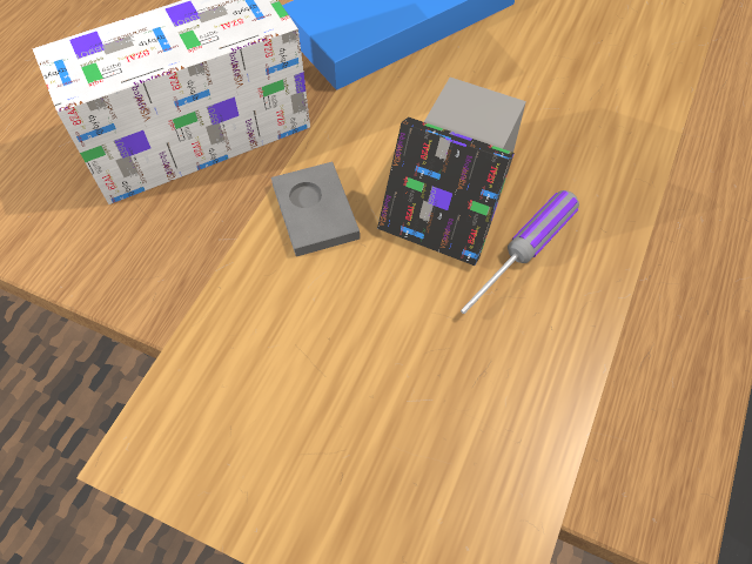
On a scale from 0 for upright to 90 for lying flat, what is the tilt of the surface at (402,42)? Approximately 0°.
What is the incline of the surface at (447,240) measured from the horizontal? Approximately 62°.
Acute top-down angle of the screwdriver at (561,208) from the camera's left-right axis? Approximately 48°.
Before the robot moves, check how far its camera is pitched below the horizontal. Approximately 60°.
